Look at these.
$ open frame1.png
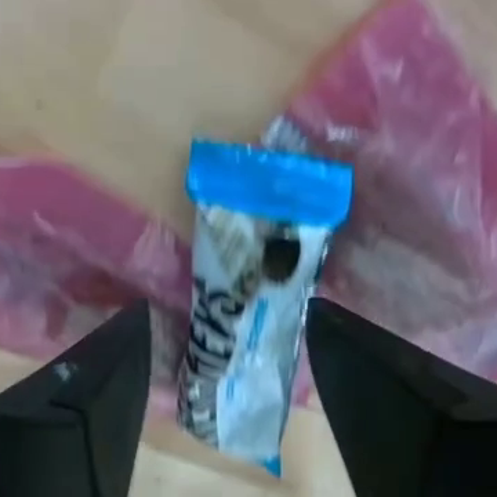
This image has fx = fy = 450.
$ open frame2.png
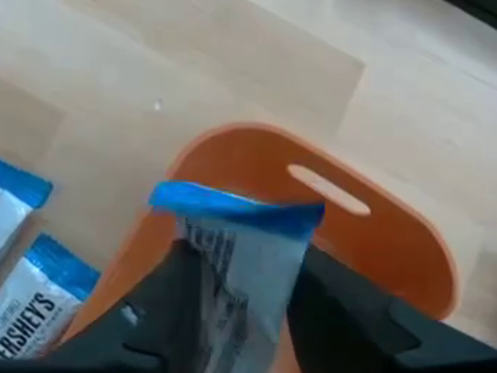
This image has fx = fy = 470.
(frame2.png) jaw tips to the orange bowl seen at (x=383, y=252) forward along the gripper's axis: 57 mm
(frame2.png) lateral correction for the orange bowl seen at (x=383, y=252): Right
